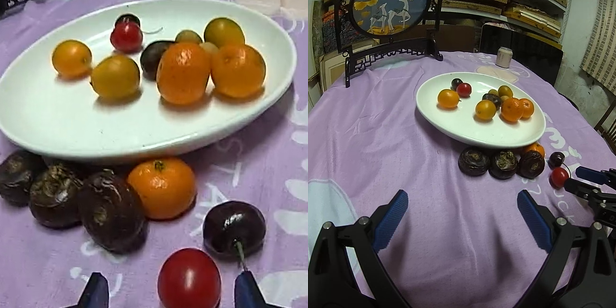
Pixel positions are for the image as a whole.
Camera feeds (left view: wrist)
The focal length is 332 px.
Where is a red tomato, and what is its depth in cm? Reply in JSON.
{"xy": [189, 284], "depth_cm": 13.7}
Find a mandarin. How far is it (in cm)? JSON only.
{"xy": [161, 188], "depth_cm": 17.2}
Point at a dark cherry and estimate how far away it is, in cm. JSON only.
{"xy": [234, 228], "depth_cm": 15.3}
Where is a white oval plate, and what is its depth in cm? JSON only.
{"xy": [69, 130], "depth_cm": 24.1}
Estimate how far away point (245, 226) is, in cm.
15.3
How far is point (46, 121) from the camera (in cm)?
25.3
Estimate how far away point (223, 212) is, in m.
0.158
